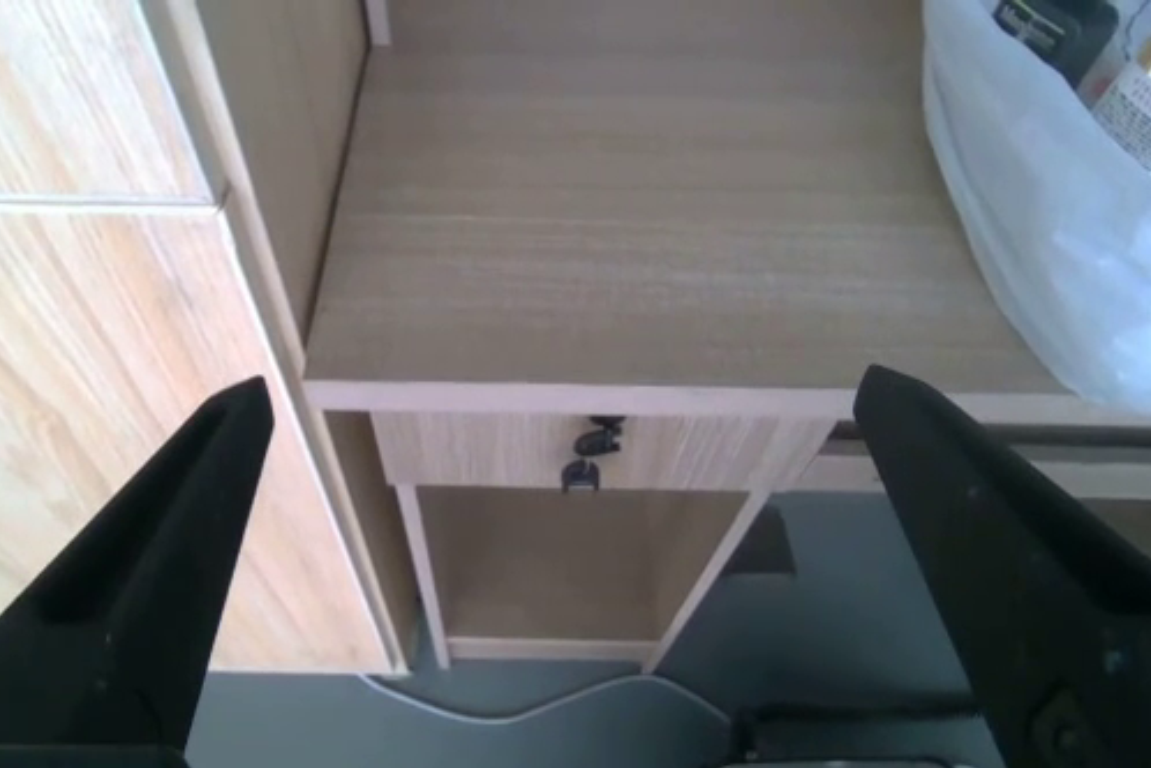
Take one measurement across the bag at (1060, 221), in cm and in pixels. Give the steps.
Real size ≈ 10.6 cm
Edge pixels: (993, 295), (1124, 152)
Size in pixels = √((1124 - 993)² + (295 - 152)²) = 194 px
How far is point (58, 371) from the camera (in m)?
0.439
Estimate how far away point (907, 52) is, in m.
0.603
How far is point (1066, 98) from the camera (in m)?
0.387
